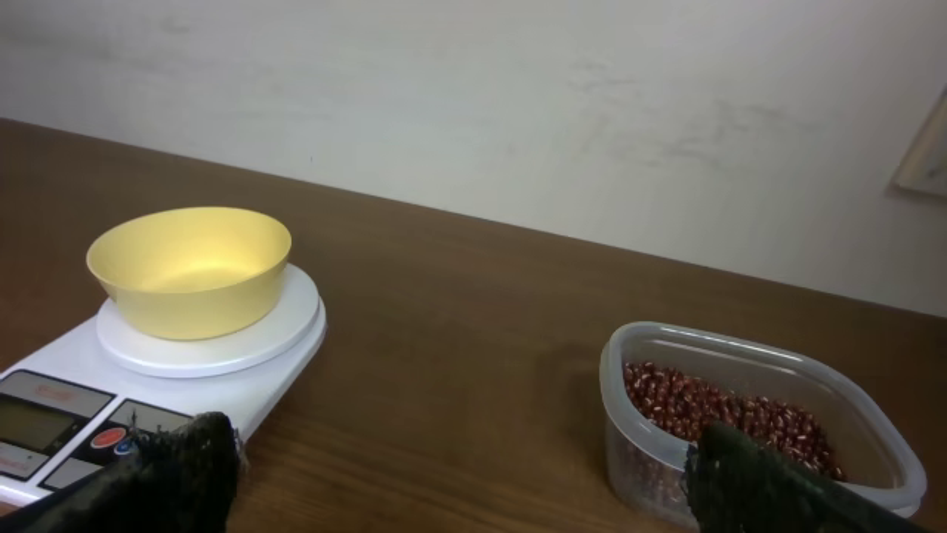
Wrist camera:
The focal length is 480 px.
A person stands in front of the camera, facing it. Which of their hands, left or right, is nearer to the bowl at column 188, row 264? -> right
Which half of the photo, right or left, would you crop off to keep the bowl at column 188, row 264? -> right
